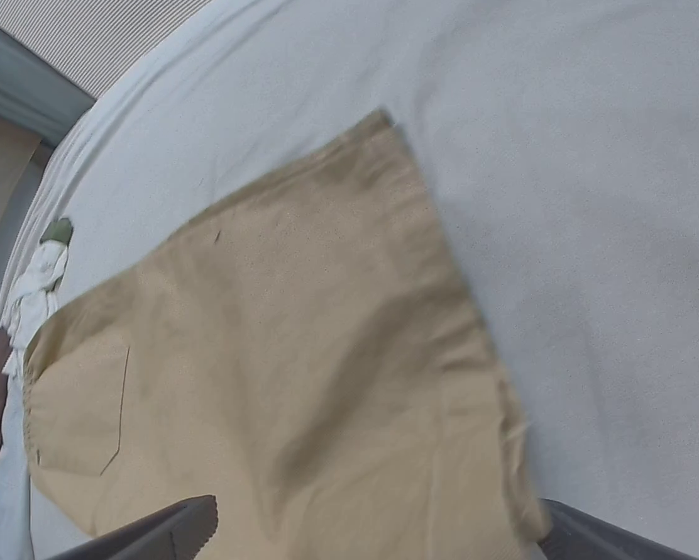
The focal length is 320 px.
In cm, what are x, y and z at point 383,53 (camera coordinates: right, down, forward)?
(2.5, -18.8, 24.8)

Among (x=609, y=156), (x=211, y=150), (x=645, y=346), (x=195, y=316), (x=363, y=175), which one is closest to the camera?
(x=645, y=346)

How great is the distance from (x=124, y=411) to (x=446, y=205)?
0.268 metres

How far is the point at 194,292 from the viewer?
0.222 metres

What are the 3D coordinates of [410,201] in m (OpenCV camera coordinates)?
(0.031, -0.041, 0.168)

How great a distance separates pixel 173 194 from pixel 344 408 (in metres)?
0.290

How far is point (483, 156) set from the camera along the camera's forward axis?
6.42 inches

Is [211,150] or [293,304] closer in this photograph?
[293,304]

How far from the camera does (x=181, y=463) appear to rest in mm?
170

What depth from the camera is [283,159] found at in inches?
9.42

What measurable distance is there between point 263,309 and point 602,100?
229 mm

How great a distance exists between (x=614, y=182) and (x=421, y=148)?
0.103 metres

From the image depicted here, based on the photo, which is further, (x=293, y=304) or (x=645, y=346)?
(x=293, y=304)

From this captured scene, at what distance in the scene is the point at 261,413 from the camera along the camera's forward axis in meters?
0.153

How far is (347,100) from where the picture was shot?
0.236m

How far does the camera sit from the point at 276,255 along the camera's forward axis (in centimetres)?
19.5

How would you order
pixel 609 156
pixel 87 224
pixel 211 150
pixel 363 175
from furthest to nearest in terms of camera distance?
pixel 87 224
pixel 211 150
pixel 363 175
pixel 609 156

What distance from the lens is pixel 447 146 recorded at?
0.175 meters

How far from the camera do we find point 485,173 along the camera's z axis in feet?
0.520

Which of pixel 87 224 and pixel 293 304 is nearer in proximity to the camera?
pixel 293 304

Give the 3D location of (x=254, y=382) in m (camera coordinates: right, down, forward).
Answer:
(-0.051, 0.053, 0.165)

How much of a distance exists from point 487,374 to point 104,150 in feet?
2.420

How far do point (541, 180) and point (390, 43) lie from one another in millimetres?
196
